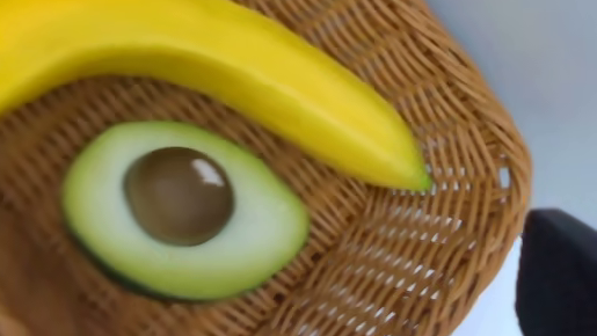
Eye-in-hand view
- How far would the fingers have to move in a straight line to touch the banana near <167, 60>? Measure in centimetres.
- 13.4 cm away.
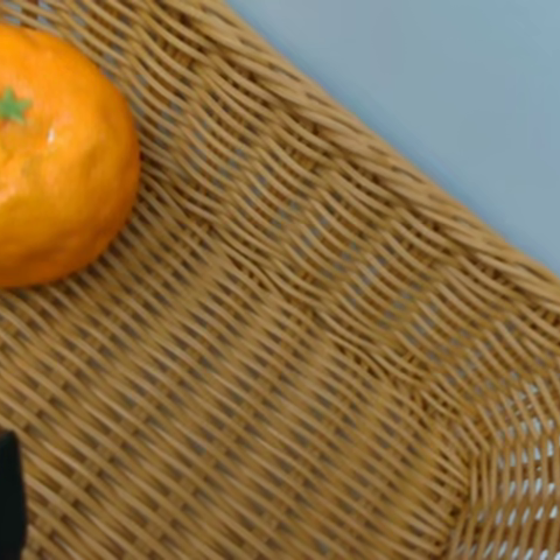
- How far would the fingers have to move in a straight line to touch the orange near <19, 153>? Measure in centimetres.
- 11.6 cm away.
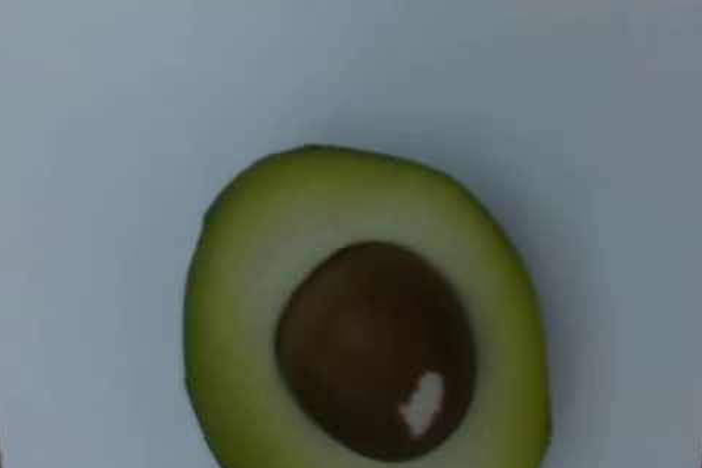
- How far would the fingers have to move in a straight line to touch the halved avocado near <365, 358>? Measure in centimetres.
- 3.6 cm away.
